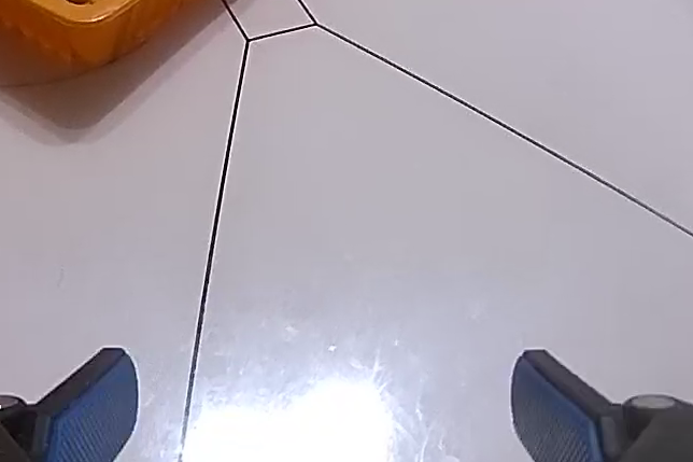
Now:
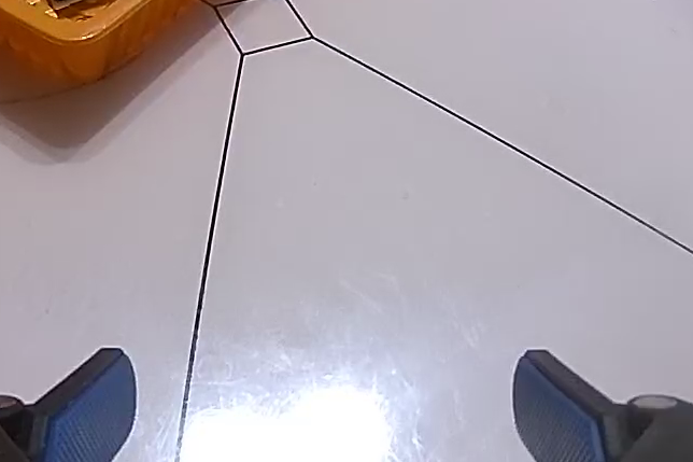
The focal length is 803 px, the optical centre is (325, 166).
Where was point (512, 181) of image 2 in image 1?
[511, 162]
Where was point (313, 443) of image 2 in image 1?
[318, 412]
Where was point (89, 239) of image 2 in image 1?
[99, 216]
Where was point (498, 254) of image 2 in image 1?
[498, 232]
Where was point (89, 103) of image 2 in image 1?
[99, 87]
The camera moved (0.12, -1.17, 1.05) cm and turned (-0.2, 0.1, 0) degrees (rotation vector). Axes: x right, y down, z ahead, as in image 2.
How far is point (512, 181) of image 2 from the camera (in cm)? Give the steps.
In image 1: (511, 162)
Lens distortion: small
Without the rotation = (511, 162) rotated by (0.2, -0.1, 0) degrees = (510, 159)
Disparity in y = 159 - 181 = -22 px
Pixels from centre = 159 - 166 = -7 px
Depth = (focal length × move down - pixels from centre × move ahead) / disparity = (803 × (-1.17) - (-7) × 1.05) / (-22) = (-939.51 - (-7.35)) / (-22) = -932.16 / (-22) = 42.4 cm
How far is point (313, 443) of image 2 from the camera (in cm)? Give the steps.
In image 1: (318, 412)
Lens distortion: too large to triangulate
Depth ≈ 31.9 cm
